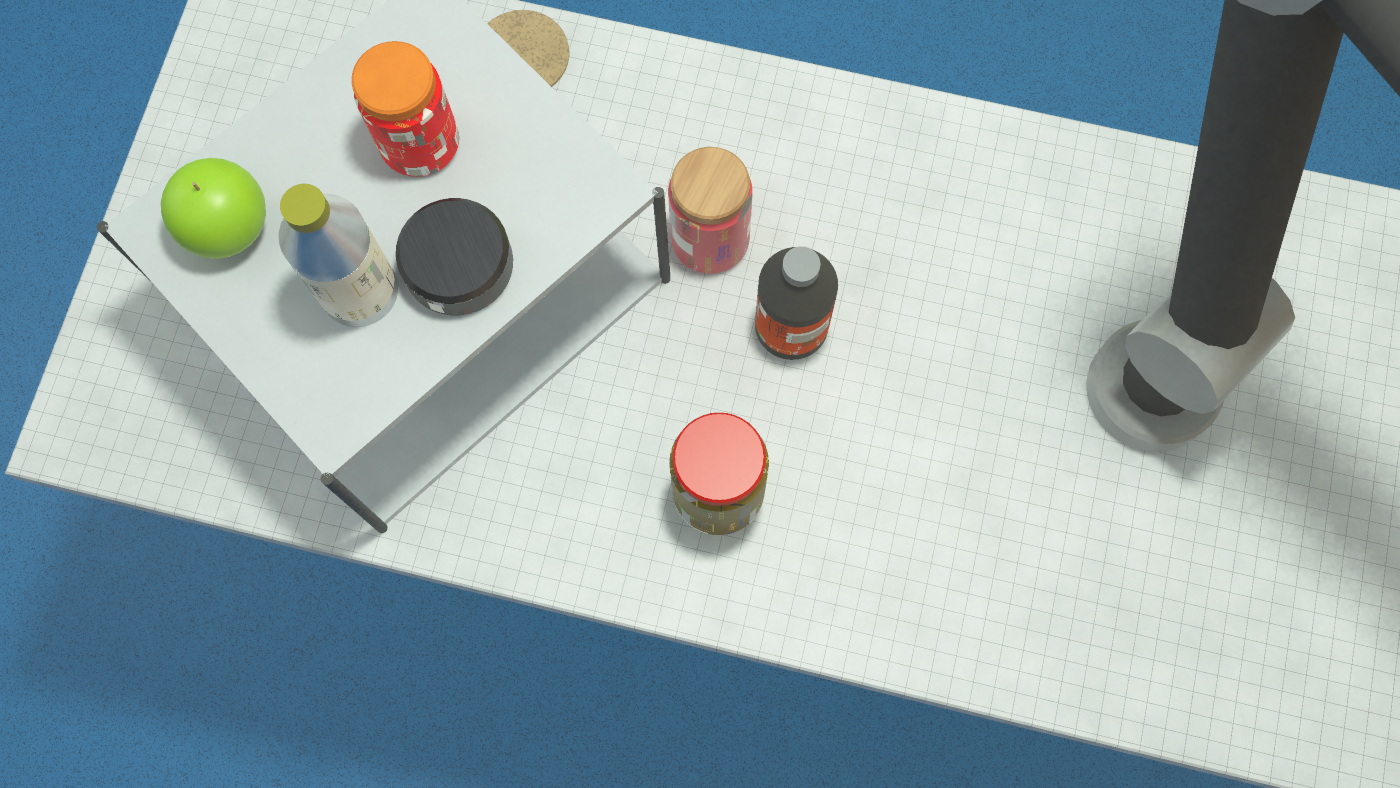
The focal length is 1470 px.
Between the bottle located at (336, 256) and the point at (1096, 398), which is further from where the shot was taken?
point at (1096, 398)
Estimate depth: the point at (1344, 42). In meters, please. Leave out the unit.
2.29
Which is the closer of the two, the jar located at (405, 108) or the point at (207, 496)?
jar located at (405, 108)
Find the distance between the point at (623, 708) and the camera. In meters, please. Leave out the unit.
2.01
Okay, the point at (609, 283) versus the point at (210, 606): which one's closer to the camera?
point at (609, 283)
Where along the depth axis is the point at (1183, 501), counting from the camera? In meters, please. Leave out the unit.
1.27
How far would I have to move to get from the bottle located at (336, 256) to the jar located at (405, 108) in a straight line? In meters, please. Leave out the unit.
0.13
